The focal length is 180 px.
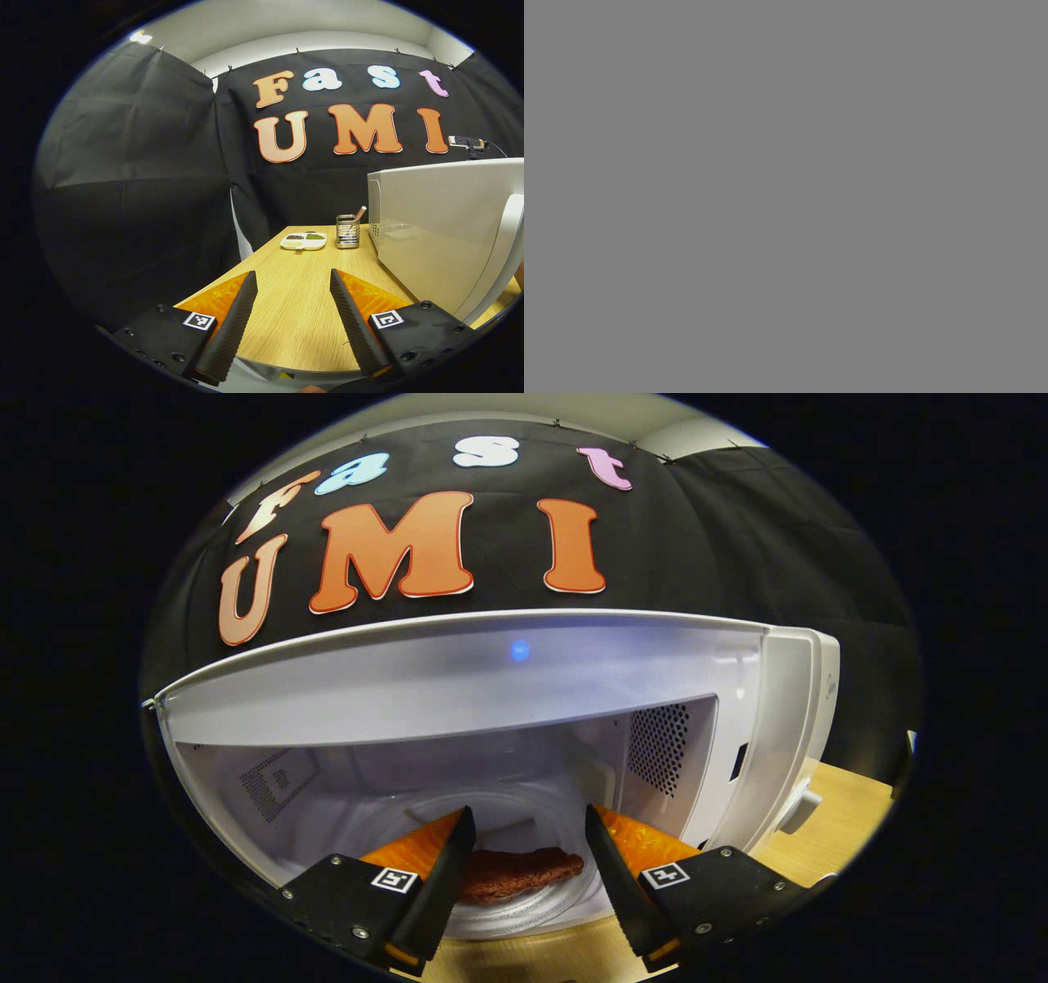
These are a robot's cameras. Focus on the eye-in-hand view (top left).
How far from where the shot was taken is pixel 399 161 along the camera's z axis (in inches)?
25.41

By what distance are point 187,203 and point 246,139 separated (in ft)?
1.795

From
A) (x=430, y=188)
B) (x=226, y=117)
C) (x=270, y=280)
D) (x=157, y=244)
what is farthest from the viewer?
(x=226, y=117)

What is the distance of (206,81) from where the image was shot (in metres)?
0.952

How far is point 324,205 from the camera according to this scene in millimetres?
859

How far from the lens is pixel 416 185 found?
205 mm

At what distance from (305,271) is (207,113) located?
107.6cm

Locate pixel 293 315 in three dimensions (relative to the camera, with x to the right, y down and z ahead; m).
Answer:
(0.046, 0.237, 0.235)

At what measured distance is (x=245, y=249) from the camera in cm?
110.3

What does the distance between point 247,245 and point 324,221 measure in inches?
21.08

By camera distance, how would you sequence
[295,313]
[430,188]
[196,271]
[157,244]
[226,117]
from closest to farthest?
1. [430,188]
2. [295,313]
3. [157,244]
4. [196,271]
5. [226,117]

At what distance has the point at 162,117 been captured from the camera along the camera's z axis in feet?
2.157

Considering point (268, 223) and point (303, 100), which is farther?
point (268, 223)

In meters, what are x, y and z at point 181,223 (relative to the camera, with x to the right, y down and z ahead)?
(-0.368, 0.132, 0.726)

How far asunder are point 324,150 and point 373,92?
50.6 cm

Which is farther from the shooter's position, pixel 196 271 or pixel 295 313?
pixel 196 271

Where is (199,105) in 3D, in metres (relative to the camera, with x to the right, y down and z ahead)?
(-0.406, -0.623, 0.891)

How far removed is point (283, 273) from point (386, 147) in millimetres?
796

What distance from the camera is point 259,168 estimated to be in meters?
0.983

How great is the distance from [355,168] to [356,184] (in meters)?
0.087

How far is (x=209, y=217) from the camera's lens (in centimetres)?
88.1

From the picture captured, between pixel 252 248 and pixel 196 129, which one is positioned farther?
pixel 252 248

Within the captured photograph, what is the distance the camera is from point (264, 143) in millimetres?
935
